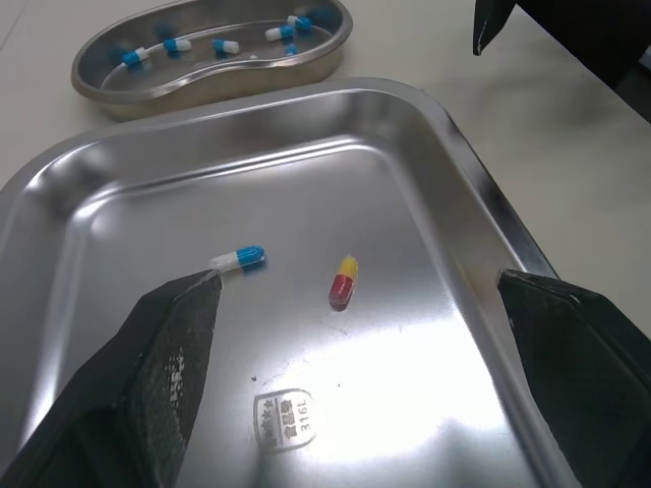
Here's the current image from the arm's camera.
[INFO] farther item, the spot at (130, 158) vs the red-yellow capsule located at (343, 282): the spot at (130, 158)
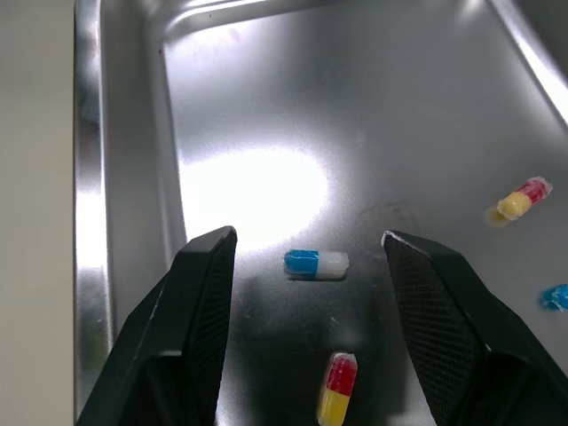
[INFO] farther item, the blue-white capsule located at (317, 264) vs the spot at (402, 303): the blue-white capsule located at (317, 264)
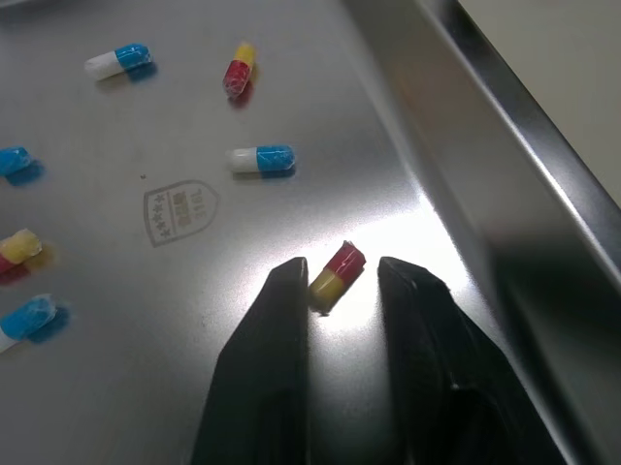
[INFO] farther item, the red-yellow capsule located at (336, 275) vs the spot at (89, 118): the spot at (89, 118)
